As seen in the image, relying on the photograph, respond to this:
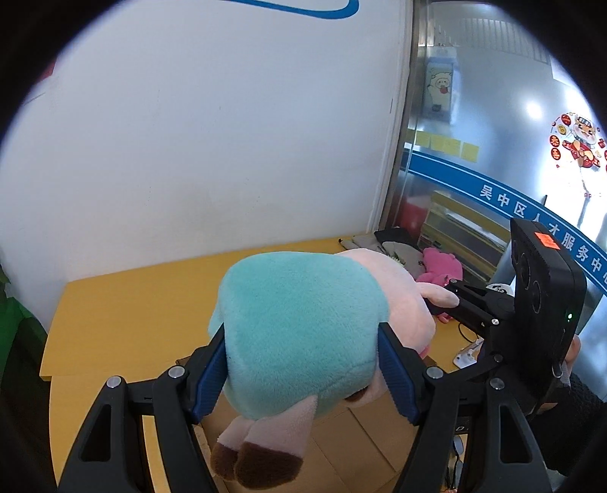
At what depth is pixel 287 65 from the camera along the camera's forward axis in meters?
0.522

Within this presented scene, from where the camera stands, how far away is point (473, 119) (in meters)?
0.601

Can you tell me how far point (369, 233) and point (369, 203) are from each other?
153 mm

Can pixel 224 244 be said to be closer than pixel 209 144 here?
No

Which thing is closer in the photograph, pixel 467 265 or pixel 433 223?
pixel 467 265

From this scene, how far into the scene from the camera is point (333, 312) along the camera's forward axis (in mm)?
92

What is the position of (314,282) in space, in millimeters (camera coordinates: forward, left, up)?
(101, -4, -8)

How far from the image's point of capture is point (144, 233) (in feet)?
1.938

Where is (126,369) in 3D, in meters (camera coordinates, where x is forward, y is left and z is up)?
(0.336, 0.364, -0.216)

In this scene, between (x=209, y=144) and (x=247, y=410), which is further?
(x=209, y=144)

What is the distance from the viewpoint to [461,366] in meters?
0.448

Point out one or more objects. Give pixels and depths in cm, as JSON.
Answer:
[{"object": "plush pig", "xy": [299, 325], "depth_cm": 8.7}, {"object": "yellow table", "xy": [125, 303], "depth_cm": 48.5}]

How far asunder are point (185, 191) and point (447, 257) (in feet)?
2.849

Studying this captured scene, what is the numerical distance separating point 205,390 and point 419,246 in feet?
3.616

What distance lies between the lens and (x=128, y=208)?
0.526m

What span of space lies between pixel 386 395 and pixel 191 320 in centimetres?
46.0

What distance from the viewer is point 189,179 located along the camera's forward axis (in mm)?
589

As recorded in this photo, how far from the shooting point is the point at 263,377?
0.253 ft
